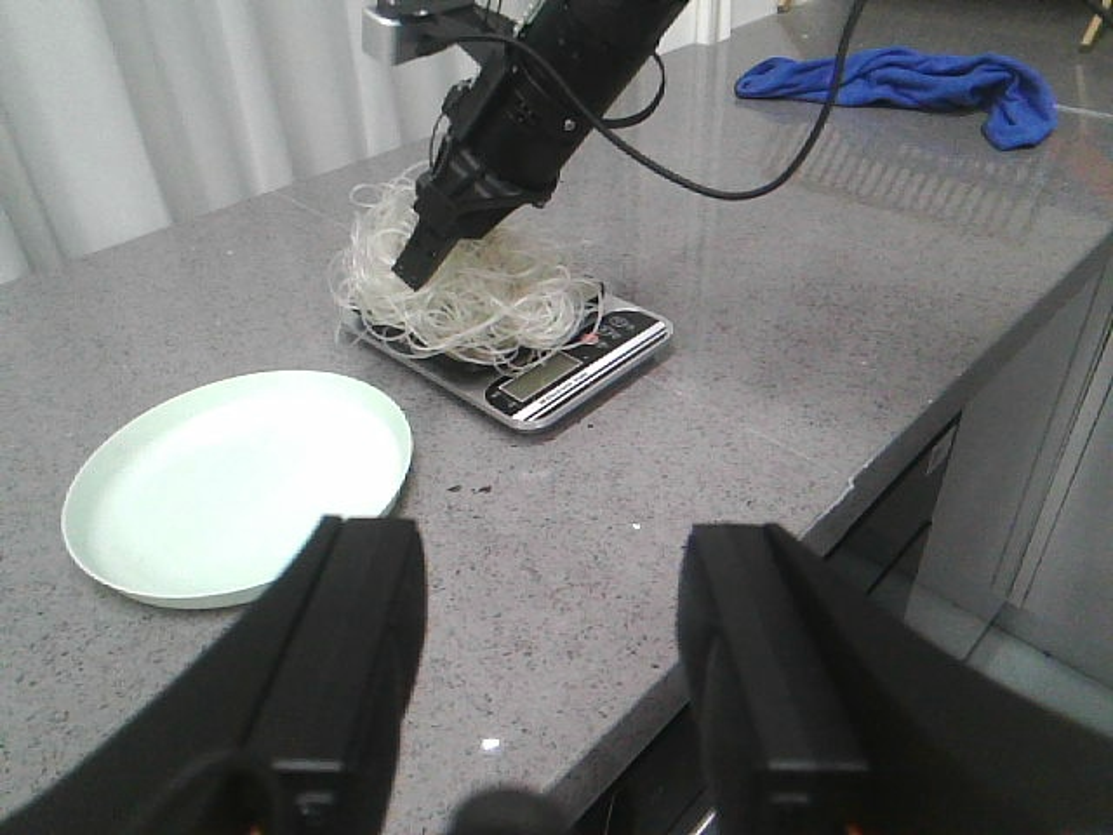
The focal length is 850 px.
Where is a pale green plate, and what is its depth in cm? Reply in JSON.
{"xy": [228, 479], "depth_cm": 49.0}
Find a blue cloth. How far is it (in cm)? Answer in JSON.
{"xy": [905, 79], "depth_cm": 94.6}
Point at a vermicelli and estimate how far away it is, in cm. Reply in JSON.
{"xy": [472, 296], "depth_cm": 51.6}
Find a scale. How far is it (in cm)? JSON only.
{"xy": [574, 369], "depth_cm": 53.0}
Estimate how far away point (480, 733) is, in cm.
35.7
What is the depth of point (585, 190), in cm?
81.8
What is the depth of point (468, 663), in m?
0.385
